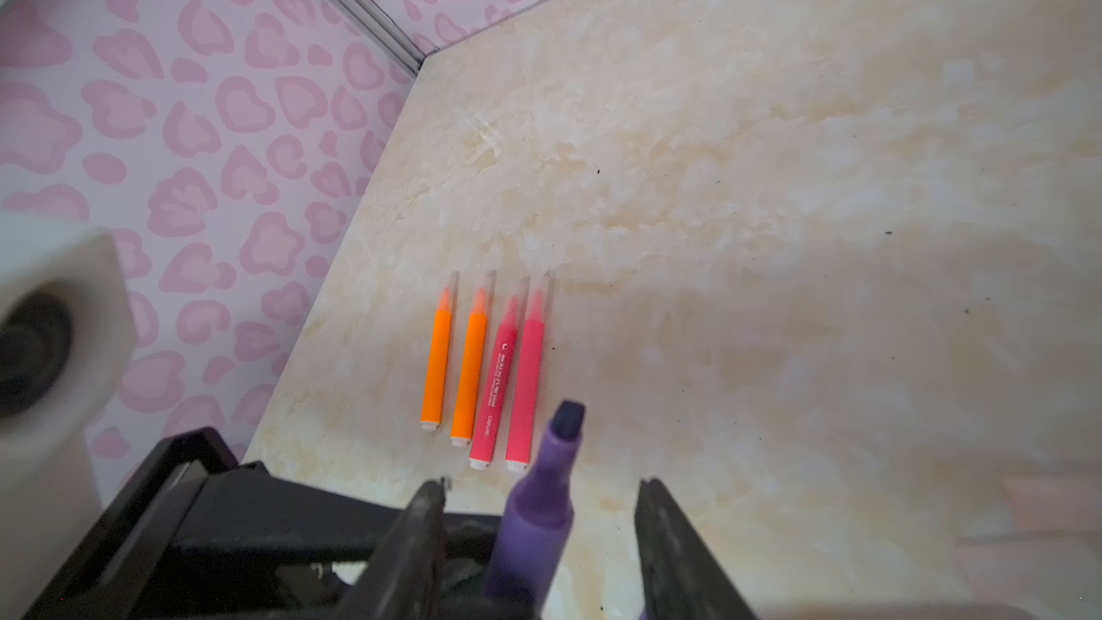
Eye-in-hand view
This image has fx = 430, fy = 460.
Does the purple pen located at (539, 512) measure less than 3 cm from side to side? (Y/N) Y
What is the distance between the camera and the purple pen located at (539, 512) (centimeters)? It's 9.0 cm away.
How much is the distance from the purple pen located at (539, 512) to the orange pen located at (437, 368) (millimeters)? About 297 mm.
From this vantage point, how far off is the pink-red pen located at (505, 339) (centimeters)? It's 33.6 cm away.
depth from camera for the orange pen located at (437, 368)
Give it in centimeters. Maybe 37.1 cm.
